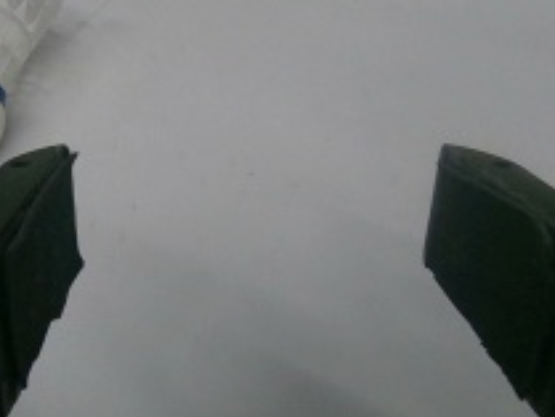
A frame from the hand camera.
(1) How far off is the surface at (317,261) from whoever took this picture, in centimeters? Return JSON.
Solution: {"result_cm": 15.1}
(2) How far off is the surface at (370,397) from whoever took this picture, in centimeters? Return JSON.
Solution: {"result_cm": 13.0}
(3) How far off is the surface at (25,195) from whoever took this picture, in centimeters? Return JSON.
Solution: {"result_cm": 7.6}
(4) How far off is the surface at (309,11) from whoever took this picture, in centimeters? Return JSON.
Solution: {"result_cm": 22.3}
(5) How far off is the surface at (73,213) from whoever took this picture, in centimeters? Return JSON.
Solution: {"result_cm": 9.3}
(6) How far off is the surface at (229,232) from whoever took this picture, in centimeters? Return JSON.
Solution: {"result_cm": 15.7}
